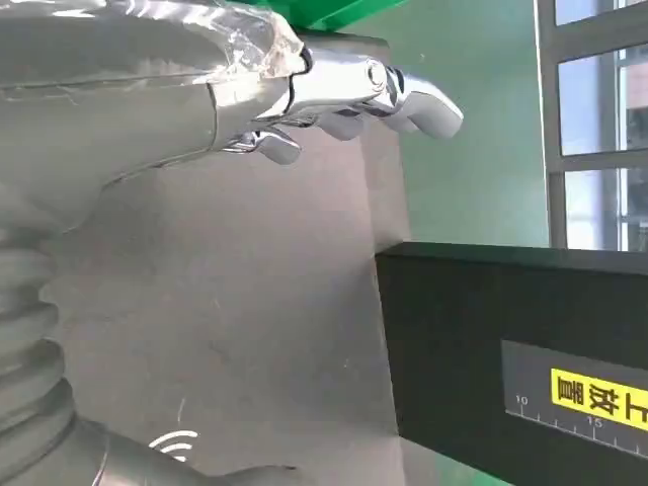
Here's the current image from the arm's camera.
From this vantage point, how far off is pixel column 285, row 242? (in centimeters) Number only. 23.8
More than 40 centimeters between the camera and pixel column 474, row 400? Nope.
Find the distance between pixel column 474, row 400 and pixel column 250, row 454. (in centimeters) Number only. 13.0
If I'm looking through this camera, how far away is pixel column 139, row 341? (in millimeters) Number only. 186
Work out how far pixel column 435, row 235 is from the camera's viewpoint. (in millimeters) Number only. 359
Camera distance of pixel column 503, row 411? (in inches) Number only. 9.3
